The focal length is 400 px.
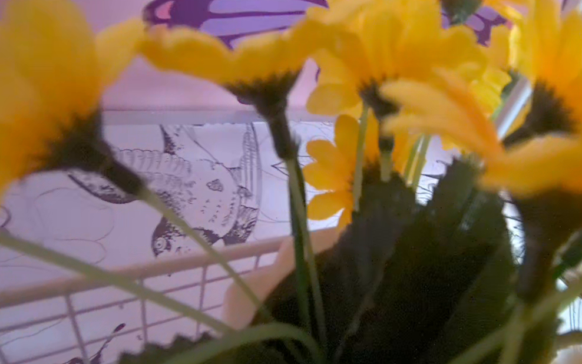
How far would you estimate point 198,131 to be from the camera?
25.5cm

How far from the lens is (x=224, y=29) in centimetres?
27.1

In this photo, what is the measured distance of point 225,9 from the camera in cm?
26.4

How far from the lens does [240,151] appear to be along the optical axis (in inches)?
9.93

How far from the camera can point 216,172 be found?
235 millimetres

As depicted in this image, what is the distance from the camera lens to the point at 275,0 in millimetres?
272
